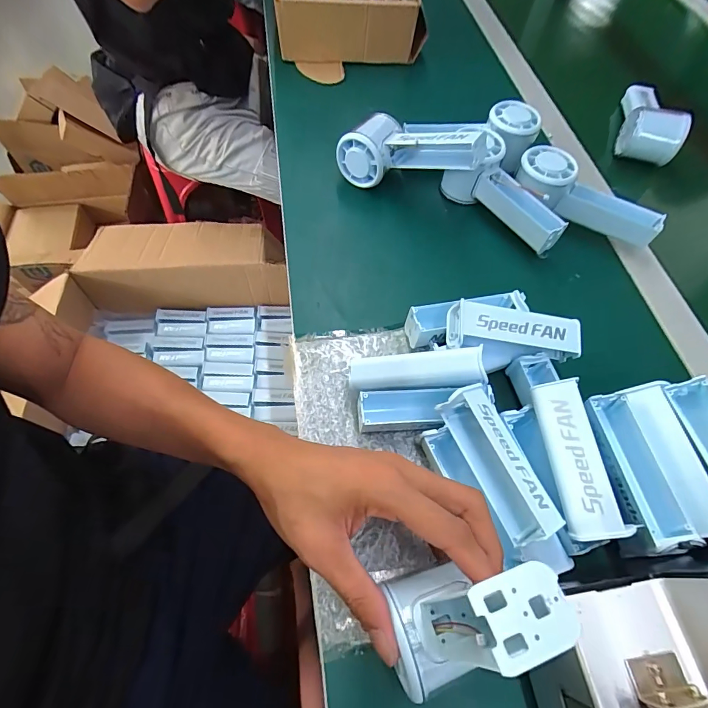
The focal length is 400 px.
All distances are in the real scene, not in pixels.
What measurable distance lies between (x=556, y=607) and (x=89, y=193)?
4.627 feet

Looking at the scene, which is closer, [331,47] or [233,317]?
[331,47]

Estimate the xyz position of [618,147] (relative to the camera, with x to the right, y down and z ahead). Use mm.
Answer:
(342, -266, 519)

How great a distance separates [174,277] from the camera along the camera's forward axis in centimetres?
81.0

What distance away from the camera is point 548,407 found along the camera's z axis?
0.280 meters

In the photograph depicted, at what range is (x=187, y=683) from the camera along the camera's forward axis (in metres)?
0.377

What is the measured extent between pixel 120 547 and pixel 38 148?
54.78 inches

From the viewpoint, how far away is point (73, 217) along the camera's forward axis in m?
1.156

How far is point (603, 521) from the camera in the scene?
24.3 cm

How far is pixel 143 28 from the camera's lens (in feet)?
2.188

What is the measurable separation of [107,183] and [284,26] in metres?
0.862

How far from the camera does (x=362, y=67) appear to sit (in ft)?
1.872

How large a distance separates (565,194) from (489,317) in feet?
0.651

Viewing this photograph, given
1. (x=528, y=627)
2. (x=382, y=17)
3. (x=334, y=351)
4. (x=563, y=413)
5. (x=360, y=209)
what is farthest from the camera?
(x=382, y=17)

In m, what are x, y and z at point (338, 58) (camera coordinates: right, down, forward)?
(-0.022, -0.416, 0.565)

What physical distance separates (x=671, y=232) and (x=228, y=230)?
1.574 m

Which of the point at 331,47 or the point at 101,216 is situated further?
the point at 101,216

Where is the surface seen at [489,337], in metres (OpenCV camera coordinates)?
(0.104, -0.013, 0.309)

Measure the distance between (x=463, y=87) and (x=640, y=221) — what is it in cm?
38.8

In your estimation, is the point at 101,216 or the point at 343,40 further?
the point at 101,216

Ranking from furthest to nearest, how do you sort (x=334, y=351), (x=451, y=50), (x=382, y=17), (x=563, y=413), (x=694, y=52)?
(x=694, y=52), (x=451, y=50), (x=382, y=17), (x=334, y=351), (x=563, y=413)

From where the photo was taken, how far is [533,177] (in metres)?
0.407

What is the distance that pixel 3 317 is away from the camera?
27.7cm
